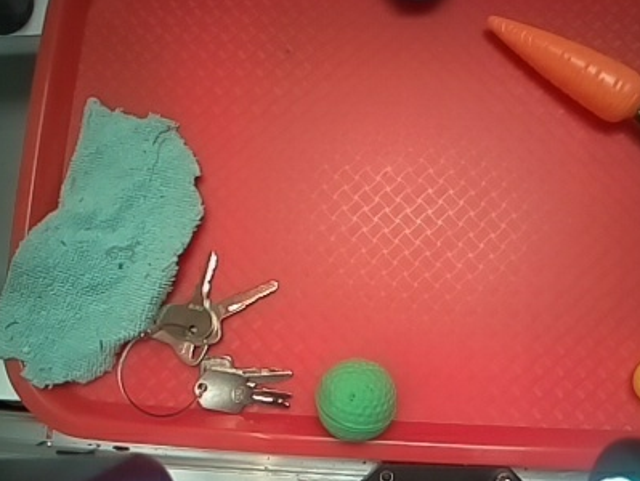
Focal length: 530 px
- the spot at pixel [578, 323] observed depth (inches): 11.2
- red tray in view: Yes
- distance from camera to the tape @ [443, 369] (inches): Not found
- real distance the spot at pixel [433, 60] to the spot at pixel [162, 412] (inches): 10.3
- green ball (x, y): [356, 398]
